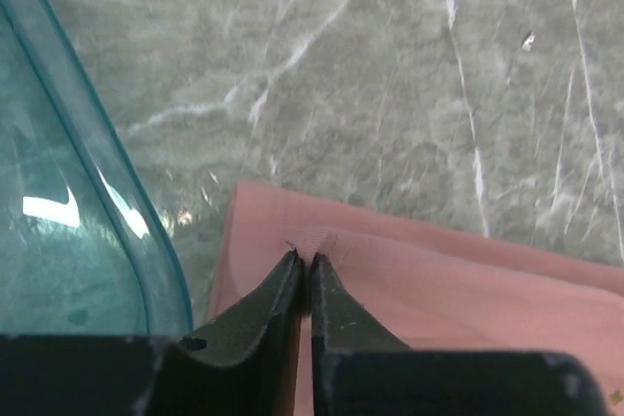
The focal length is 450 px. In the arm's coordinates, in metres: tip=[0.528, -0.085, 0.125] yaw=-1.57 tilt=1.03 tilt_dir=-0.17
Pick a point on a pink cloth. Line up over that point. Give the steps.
Pink cloth: at (555, 299)
Going straight down, the gripper lands at: (264, 263)
Gap right in the image ≈ 0.174 m
Gap up in the image ≈ -0.019 m
Image right, in the arm's axes = (cos(yaw), sin(yaw)) = (cos(-1.57), sin(-1.57)) = (0.001, -1.000)
Image up, in the arm's axes = (-sin(yaw), cos(yaw)) = (1.000, 0.001)
Move = gap right · image right + gap up · image up = 0.174 · (0.001, -1.000) + (-0.019) · (1.000, 0.001) = (-0.019, -0.174) m
New position = tip + move = (0.528, -0.085) + (-0.019, -0.174) = (0.509, -0.259) m
Distance to move = √((-0.019)² + (-0.174)²) = 0.175 m
Lined up already (within 0.02 m)? 0.175 ≥ 0.02, so no
